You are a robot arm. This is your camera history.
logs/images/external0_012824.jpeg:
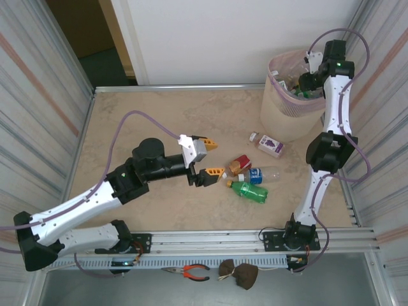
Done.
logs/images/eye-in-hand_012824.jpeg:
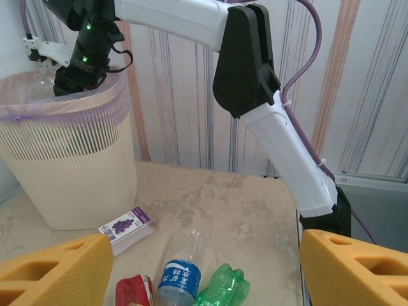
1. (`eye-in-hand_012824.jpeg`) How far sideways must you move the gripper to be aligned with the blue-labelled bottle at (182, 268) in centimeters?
left: 3.3 centimetres
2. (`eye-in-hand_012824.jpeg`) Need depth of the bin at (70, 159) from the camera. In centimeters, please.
44.1 centimetres
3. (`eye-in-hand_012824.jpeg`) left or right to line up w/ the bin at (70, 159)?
left
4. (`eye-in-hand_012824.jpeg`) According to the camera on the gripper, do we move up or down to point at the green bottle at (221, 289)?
down
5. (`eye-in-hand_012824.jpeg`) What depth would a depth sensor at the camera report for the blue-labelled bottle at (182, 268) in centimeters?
39.4 centimetres
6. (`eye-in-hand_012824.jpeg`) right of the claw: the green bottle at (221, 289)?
yes
